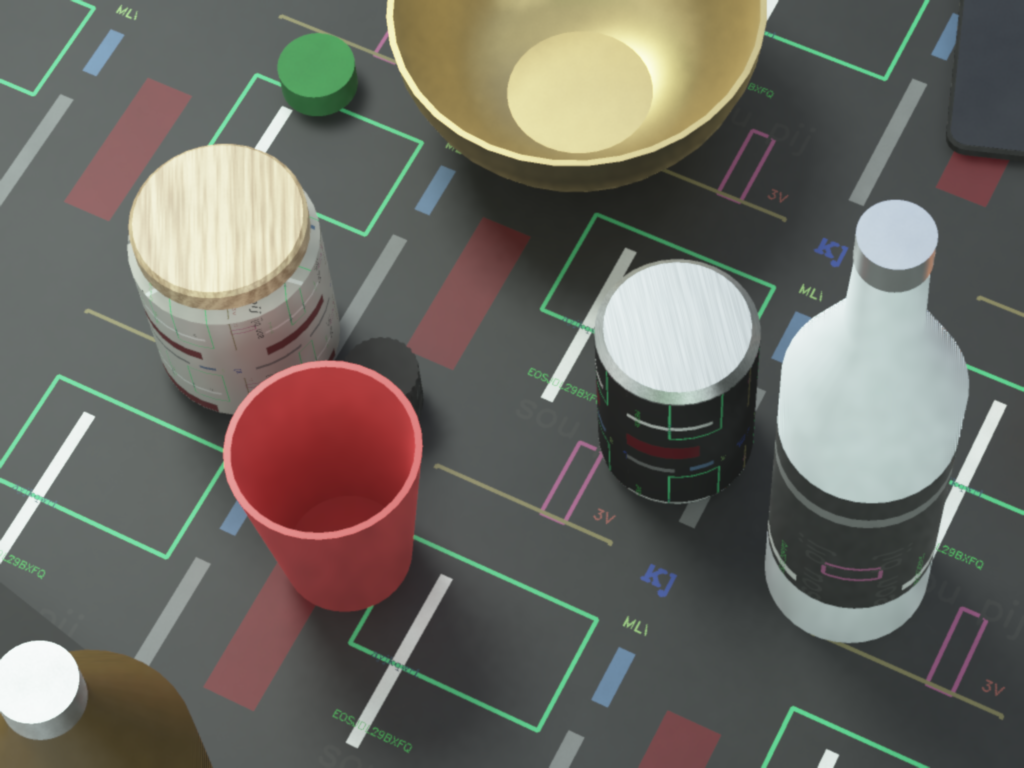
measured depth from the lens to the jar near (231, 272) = 4 ft
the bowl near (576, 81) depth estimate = 5 ft
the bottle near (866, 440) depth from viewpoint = 4 ft
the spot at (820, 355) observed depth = 4 ft
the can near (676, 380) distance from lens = 4 ft
